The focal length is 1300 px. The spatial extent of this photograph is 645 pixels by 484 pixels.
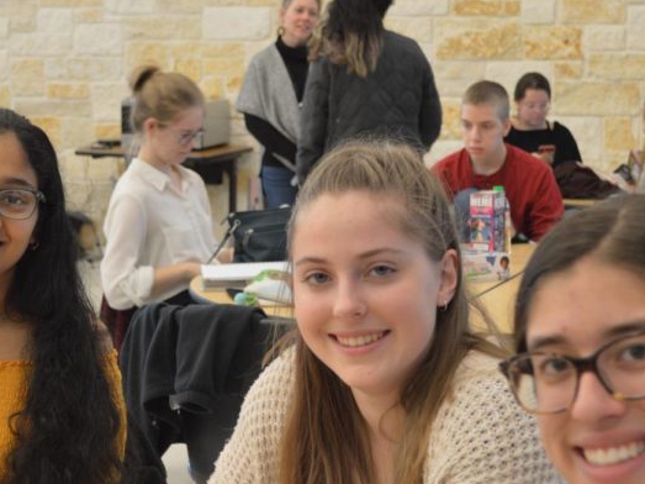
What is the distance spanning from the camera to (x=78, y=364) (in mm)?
2242

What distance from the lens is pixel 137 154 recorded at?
409 centimetres

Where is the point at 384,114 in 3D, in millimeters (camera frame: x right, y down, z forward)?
(245, -507, 5141)

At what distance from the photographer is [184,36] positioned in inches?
348

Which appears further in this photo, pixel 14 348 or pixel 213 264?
pixel 213 264

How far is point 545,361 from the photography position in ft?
3.79

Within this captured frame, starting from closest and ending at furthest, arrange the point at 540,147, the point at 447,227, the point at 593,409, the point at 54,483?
the point at 593,409, the point at 447,227, the point at 54,483, the point at 540,147

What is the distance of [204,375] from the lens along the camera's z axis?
286 centimetres

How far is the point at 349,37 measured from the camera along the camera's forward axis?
16.9 ft

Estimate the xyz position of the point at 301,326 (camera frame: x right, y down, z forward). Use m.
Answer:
(-0.03, 0.11, 1.72)

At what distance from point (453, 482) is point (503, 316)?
5.89 feet

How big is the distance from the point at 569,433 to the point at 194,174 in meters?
3.14

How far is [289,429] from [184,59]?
726cm

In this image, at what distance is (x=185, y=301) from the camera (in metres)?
4.04

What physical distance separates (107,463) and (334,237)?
756 millimetres

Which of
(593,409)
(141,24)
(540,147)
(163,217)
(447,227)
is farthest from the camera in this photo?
(141,24)

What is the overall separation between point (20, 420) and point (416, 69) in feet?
11.0

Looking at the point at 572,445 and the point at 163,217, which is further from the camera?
the point at 163,217

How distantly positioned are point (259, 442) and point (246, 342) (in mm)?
1052

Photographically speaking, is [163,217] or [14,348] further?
[163,217]

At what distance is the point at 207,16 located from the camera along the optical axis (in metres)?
8.76

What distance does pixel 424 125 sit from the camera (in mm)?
5468

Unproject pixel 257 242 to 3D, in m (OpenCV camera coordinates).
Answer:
(-0.21, 0.00, 4.15)
